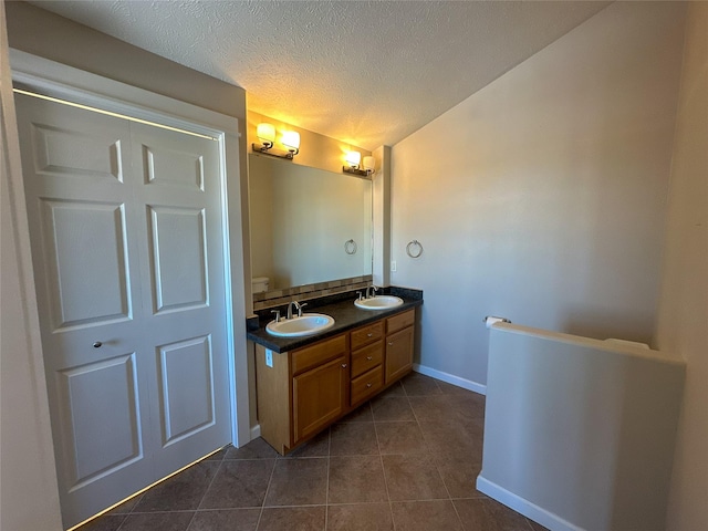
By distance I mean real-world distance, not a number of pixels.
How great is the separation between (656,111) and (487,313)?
1729 millimetres

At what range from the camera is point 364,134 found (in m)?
2.72

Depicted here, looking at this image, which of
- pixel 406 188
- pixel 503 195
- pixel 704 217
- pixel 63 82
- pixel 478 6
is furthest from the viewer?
pixel 406 188

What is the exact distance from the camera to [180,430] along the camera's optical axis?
5.80 ft

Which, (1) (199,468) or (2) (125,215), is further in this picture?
(1) (199,468)

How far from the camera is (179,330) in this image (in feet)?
5.63

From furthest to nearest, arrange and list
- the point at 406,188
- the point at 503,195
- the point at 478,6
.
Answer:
the point at 406,188 → the point at 503,195 → the point at 478,6

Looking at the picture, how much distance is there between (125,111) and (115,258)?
737mm

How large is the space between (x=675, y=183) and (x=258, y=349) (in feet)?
8.69

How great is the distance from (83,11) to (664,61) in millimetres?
3072

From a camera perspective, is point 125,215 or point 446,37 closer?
point 125,215

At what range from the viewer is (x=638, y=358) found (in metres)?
1.22

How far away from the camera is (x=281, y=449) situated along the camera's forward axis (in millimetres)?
1902

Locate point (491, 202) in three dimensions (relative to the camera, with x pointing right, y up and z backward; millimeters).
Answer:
(1177, 534, -2455)

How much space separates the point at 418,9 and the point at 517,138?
1283 millimetres

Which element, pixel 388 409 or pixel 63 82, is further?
pixel 388 409

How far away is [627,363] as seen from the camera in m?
1.24

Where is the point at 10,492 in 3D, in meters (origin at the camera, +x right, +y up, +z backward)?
(-0.75, -0.50, -0.63)

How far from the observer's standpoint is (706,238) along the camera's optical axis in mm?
959

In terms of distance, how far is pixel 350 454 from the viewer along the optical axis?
1940 mm

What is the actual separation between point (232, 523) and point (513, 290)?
2.43 meters

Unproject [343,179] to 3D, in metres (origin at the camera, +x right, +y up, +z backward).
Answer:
(-0.11, 0.87, -2.92)

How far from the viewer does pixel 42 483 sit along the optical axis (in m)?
0.72
